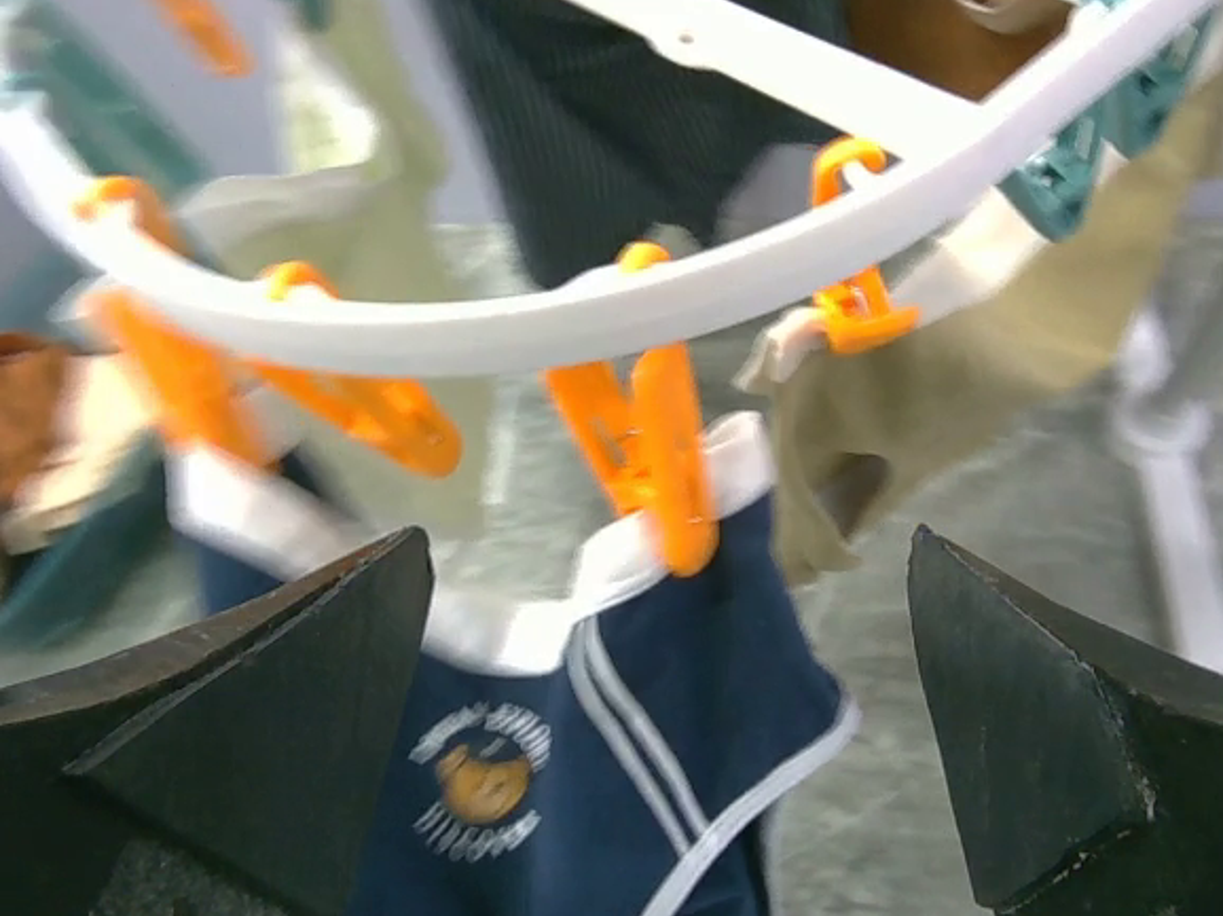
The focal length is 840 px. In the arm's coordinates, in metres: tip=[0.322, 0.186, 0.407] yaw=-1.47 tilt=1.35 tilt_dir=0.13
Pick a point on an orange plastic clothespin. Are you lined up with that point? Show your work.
Orange plastic clothespin: pixel (862, 318)
Spot straight below the gripper: (691, 607)
Error right in the image ≈ 0.042 m
Error up in the image ≈ 0.065 m
Image right, in the arm's axes = (cos(yaw), sin(yaw)) = (cos(-1.47), sin(-1.47)) = (0.101, -0.995)
Image up, in the arm's axes = (-sin(yaw), cos(yaw)) = (0.995, 0.101)
Move = error right · image right + error up · image up = 0.042 · (0.101, -0.995) + 0.065 · (0.995, 0.101) = (0.069, -0.035) m
Goal = tip + move = (0.322, 0.186) + (0.069, -0.035) = (0.391, 0.151) m
Distance to move = √(0.069² + (-0.035)²) = 0.077 m
Lined up (within 0.02 m)? 0.077 ≥ 0.02, so no
